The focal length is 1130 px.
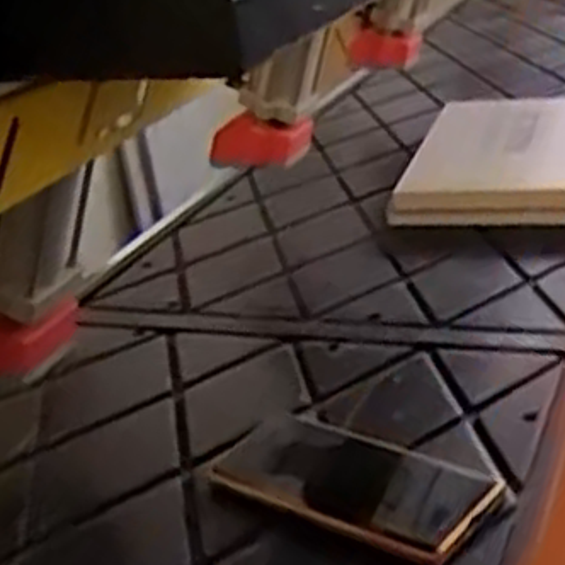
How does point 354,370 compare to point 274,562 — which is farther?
point 354,370

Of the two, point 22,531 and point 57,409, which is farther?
point 57,409

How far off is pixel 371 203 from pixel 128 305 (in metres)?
0.291

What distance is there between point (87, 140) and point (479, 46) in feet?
4.607

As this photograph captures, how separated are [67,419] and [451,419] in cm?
26.0

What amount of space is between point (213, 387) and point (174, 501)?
0.136m

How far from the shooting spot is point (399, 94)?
1584 mm

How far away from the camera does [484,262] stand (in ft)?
3.109

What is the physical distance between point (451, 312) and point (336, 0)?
0.427 m

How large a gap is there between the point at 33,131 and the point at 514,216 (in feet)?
2.005

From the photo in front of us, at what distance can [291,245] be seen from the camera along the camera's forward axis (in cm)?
106.7

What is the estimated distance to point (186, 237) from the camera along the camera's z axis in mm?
1110

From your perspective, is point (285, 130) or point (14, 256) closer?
point (14, 256)

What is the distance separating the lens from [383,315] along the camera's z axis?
891 millimetres

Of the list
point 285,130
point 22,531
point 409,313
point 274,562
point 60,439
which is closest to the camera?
point 274,562

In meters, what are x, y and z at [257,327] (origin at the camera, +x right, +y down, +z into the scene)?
(-0.019, 0.034, 0.892)

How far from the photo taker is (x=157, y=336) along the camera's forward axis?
2.943ft

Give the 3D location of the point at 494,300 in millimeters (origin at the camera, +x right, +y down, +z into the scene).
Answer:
(168, 14, 896)

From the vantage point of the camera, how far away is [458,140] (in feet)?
3.857

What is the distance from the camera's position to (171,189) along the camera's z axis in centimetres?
127.7

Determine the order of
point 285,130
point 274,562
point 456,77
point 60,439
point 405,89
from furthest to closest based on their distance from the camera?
point 456,77 > point 405,89 > point 285,130 > point 60,439 > point 274,562

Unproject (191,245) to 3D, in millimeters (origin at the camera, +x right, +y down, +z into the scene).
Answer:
(-86, -36, 1094)

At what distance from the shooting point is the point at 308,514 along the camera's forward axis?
2.118 ft
